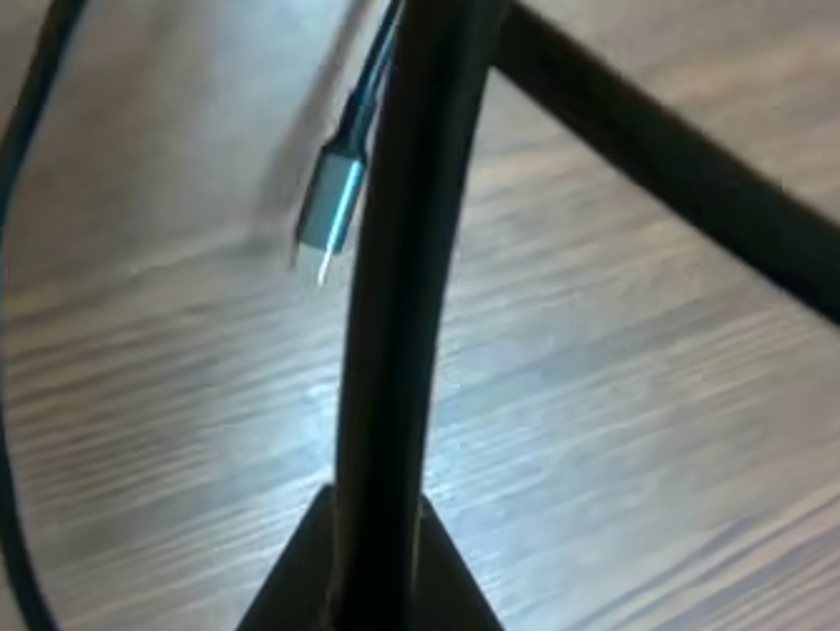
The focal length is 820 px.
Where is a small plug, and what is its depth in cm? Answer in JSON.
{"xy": [343, 164], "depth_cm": 22.1}
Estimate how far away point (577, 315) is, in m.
0.25
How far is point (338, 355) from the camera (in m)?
0.24
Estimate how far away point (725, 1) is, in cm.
23.3
